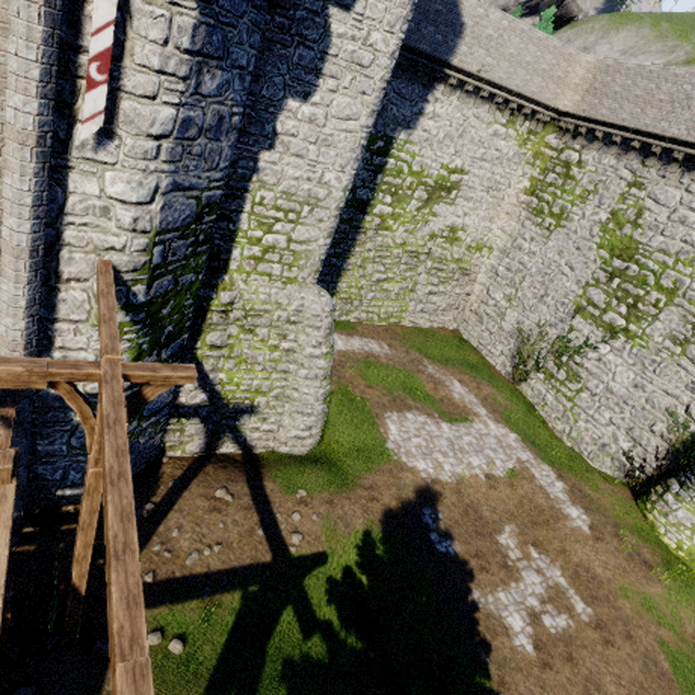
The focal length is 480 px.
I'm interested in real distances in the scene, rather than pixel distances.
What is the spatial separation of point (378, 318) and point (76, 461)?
1876cm

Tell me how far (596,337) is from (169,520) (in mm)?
20812

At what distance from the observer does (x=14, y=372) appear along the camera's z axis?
5.76m

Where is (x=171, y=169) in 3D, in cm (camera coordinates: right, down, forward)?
(-342, -343, 884)

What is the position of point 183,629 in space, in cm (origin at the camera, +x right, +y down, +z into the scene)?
(-365, 616, 1063)

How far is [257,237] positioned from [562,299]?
18.1 m

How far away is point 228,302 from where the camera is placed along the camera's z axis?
14.0 metres

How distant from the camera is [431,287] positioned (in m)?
28.5

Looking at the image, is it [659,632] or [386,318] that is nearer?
[659,632]

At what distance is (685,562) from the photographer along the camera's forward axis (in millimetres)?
20167

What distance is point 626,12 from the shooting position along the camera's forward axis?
5764 cm

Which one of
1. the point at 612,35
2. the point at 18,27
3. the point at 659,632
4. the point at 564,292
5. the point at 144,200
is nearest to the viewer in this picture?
the point at 18,27

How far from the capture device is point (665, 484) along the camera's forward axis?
21.2 metres

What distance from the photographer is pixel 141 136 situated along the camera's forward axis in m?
8.01

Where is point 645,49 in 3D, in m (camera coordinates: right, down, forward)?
(32.70, -33.25, 55.81)

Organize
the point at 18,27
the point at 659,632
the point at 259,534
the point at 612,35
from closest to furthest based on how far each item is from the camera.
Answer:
the point at 18,27 → the point at 259,534 → the point at 659,632 → the point at 612,35

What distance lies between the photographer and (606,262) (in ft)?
79.1

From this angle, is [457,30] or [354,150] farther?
[457,30]

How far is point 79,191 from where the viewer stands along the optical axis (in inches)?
317

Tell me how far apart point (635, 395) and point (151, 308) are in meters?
21.2

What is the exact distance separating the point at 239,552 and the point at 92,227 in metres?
8.96

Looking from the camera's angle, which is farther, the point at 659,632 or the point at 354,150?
the point at 659,632

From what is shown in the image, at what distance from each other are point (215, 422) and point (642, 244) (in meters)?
20.1
